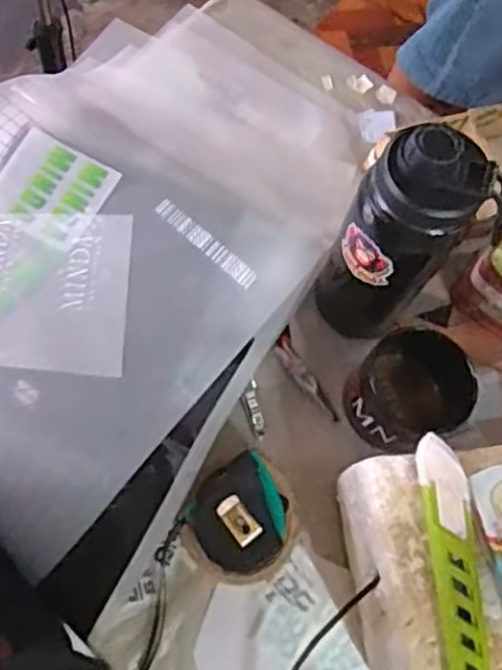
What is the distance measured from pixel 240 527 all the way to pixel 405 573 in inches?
4.62

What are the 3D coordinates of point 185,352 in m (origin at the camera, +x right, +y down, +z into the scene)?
(-0.053, 0.010, 0.550)

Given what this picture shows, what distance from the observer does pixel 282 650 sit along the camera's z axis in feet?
1.924

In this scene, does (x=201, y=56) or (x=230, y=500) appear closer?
(x=230, y=500)

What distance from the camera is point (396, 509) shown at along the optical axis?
1.691ft

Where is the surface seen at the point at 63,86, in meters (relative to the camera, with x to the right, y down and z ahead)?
(-0.184, -0.242, 0.628)

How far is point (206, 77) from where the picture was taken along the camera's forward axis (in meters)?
0.733

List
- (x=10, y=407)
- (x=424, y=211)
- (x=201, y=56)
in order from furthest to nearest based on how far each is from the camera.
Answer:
1. (x=201, y=56)
2. (x=10, y=407)
3. (x=424, y=211)

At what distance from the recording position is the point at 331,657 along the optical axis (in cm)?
58.9

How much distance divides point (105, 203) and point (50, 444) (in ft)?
0.639

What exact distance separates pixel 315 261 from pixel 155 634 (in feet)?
1.021

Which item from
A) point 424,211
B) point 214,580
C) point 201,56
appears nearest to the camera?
point 424,211

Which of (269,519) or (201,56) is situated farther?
(201,56)

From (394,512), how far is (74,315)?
26.9cm

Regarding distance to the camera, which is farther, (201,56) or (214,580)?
(201,56)

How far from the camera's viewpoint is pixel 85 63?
2.326 feet

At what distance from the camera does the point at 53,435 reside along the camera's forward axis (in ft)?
1.727

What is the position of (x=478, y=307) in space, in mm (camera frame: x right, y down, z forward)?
(201, -31, 659)

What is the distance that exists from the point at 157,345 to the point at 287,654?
24.8cm

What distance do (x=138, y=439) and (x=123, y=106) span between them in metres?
0.330

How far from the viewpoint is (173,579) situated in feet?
1.922

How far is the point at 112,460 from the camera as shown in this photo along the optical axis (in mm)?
526

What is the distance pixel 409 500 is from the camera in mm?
517
